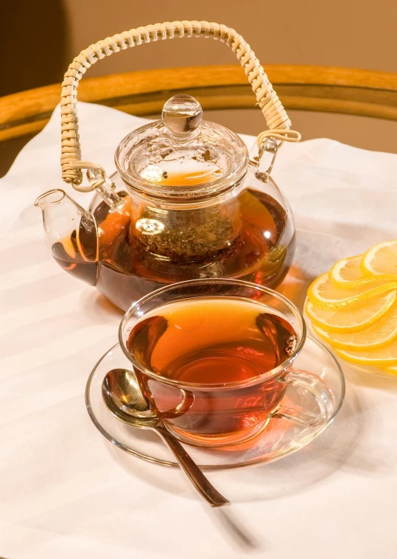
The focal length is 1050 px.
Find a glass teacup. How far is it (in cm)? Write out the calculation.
Pixel: (220, 360)
Edges: (123, 320), (326, 403)
Span in pixels = sqrt((326 - 123)^2 + (403 - 320)^2) = 219 px
True span ≈ 12.2 cm
Distance from the camera = focal length * true span / span in pixels = 1050 * 12.2 / 219 = 58.5 cm
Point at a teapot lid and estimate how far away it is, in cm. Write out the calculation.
Pixel: (181, 153)
Edges: (115, 156), (247, 153)
Span in pixels = sqrt((247 - 115)^2 + (156 - 153)^2) = 132 px
True span ≈ 8.2 cm
Distance from the camera = focal length * true span / span in pixels = 1050 * 8.2 / 132 = 65.2 cm
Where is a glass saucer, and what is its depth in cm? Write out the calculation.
Pixel: (225, 456)
Edges: (96, 427), (339, 407)
Span in pixels = sqrt((339 - 96)^2 + (427 - 407)^2) = 244 px
True span ≈ 13.1 cm
Distance from the camera = focal length * true span / span in pixels = 1050 * 13.1 / 244 = 56.4 cm
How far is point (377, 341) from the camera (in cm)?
61.9
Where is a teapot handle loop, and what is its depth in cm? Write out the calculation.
Pixel: (155, 35)
Edges: (60, 101), (264, 70)
Span in pixels = sqrt((264 - 60)^2 + (101 - 70)^2) = 206 px
True span ≈ 13.2 cm
Distance from the camera = focal length * true span / span in pixels = 1050 * 13.2 / 206 = 67.3 cm
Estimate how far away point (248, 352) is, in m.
0.592
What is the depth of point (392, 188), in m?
0.821
